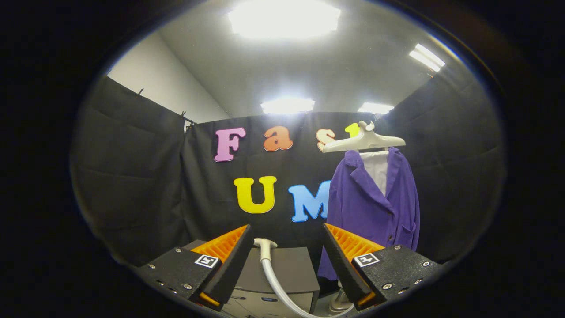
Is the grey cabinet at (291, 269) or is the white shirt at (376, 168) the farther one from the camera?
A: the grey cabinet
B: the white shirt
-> B
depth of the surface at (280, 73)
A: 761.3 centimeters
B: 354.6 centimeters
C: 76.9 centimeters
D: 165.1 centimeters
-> D
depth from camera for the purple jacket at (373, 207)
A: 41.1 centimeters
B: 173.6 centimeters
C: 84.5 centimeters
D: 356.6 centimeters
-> A
